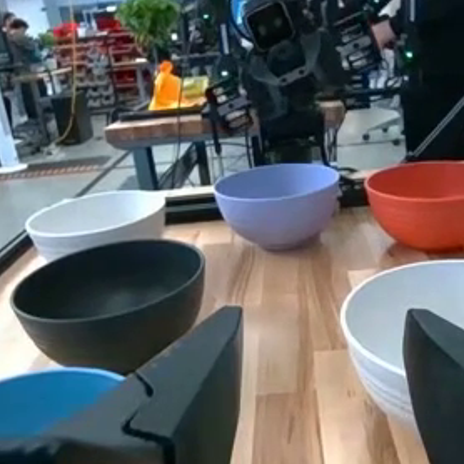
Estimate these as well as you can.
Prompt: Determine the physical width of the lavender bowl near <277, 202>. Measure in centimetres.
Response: 13.2 cm

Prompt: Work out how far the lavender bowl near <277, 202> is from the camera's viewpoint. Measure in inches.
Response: 22.2 in

